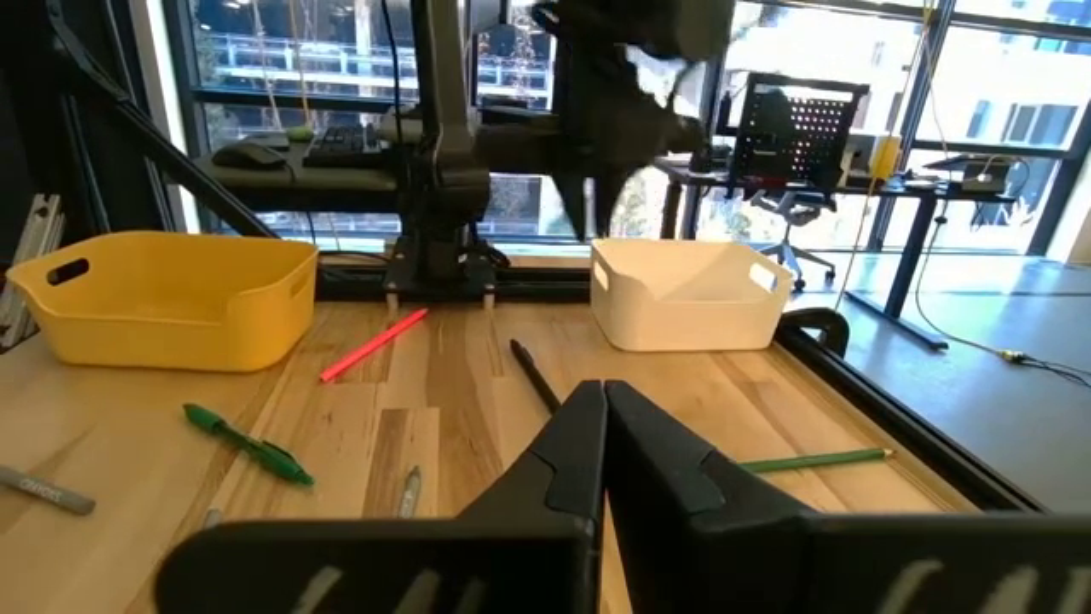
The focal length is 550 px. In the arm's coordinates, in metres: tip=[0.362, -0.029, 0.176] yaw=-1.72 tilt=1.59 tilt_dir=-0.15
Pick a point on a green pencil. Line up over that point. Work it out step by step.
Green pencil: at (812, 461)
Spot straight below the gripper: below the picture
Offset right in the picture ~ 0.194 m
Offset up in the picture ~ 0.247 m
Picture right, in the arm's axes = (cos(yaw), sin(yaw)) = (cos(-1.72), sin(-1.72)) = (-0.149, -0.989)
Picture up, in the arm's axes = (-sin(yaw), cos(yaw)) = (0.989, -0.149)
Move = offset right * picture right + offset up * picture up = 0.194 * (-0.149, -0.989) + 0.247 * (0.989, -0.149) = (0.215, -0.229) m
New position = tip + move = (0.362, -0.029) + (0.215, -0.229) = (0.577, -0.258) m
Length of the move = sqrt(0.215**2 + (-0.229)**2) = 0.314 m
Already lined up (within 0.02 m)? 0.314 >= 0.02, so no
